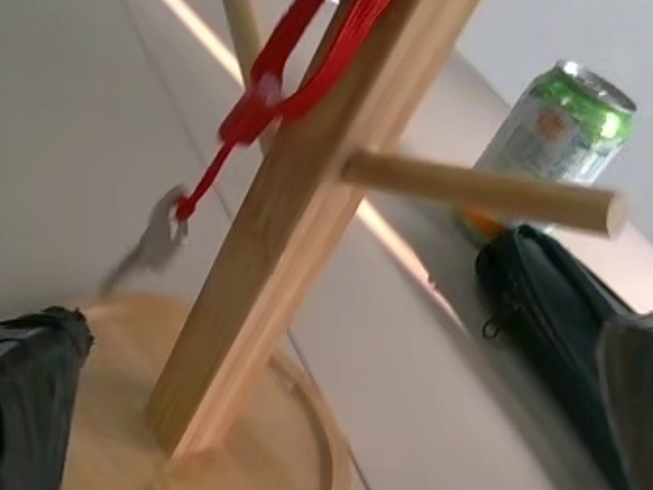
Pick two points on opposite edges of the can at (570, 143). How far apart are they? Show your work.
Real size: about 6.6 cm
Endpoints: (514, 106), (604, 166)
Size in the image = sqrt((604 - 514)^2 + (166 - 106)^2) = 108 px
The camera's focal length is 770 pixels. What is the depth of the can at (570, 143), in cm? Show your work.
Distance = focal length * real size / size in the image = 770 * 6.6 / 108 = 47.1 cm
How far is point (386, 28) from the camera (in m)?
0.170
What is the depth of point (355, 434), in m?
0.314
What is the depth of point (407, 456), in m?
0.318
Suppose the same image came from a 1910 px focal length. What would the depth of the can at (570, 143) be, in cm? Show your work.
Distance = focal length * real size / size in the image = 1910 * 6.6 / 108 = 116.7 cm
